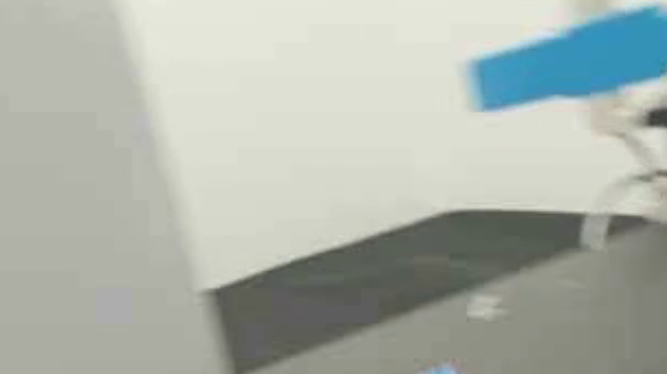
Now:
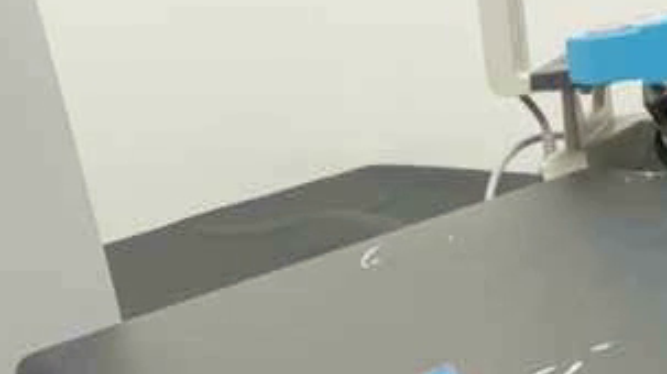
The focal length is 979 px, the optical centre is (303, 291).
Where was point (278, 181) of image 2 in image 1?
[356, 230]
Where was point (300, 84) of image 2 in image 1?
[376, 133]
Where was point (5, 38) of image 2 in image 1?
[111, 95]
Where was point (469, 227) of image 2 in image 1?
[592, 273]
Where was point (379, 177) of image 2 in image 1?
[459, 223]
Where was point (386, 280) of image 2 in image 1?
[511, 331]
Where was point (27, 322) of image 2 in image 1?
out of view
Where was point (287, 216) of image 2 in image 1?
[367, 266]
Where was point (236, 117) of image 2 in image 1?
[313, 168]
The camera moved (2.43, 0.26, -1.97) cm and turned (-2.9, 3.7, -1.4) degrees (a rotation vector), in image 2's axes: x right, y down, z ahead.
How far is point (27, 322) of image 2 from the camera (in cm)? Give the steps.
Same point in image 1: out of view, so can't triangulate
Estimated depth ≈ 49.0 cm
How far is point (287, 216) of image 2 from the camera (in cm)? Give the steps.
Same point in image 1: (367, 266)
Lens distortion: small
Without the rotation = (367, 266) rotated by (2.9, -3.7, 1.4) degrees = (305, 217)
Disparity in x = 305 - 287 = 18 px
Pixels from centre = 305 - 303 = 2 px
Depth = (focal length * move right - pixels from centre * move ahead) / disparity = (979 * 2.43 - 2 * (-1.97)) / 18 = (2378.97 - (-3.94)) / 18 = 2382.91 / 18 = 132.4 cm
